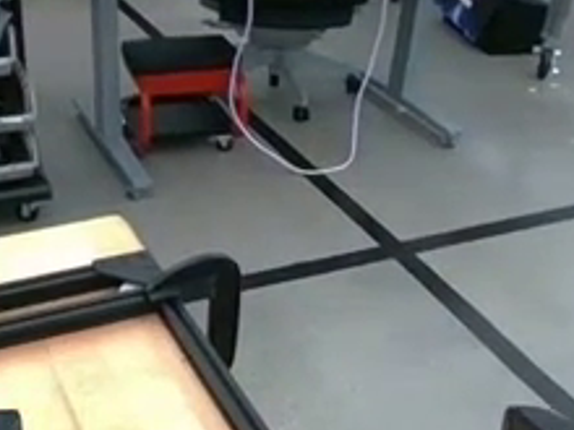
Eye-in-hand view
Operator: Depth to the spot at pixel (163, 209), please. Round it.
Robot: roughly 2.6 metres
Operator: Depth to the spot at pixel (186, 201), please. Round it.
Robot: roughly 2.7 metres
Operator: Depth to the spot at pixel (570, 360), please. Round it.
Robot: roughly 2.2 metres
